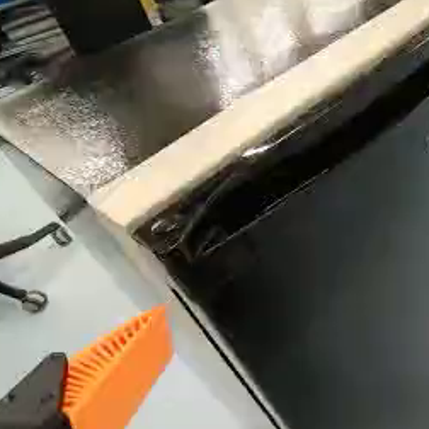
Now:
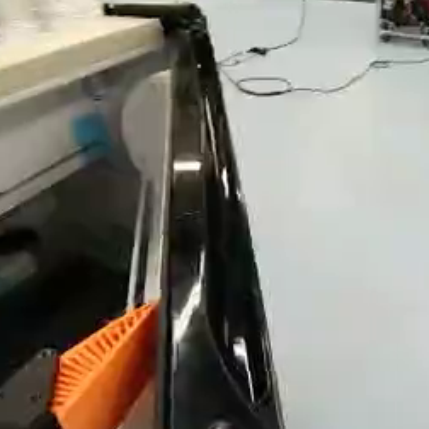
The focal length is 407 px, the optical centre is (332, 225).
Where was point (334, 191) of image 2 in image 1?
out of view
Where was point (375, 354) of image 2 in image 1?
out of view
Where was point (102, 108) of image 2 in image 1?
hidden
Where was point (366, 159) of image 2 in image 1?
out of view
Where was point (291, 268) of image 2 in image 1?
out of view
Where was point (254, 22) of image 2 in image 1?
out of view
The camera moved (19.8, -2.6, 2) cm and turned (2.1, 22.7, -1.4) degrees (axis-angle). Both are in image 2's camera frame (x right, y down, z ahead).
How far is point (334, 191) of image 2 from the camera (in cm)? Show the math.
Same point in image 1: out of view, so can't triangulate
Depth ~ 158.3 cm
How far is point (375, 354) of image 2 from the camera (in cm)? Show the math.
Same point in image 1: out of view, so can't triangulate
Depth ~ 102.9 cm
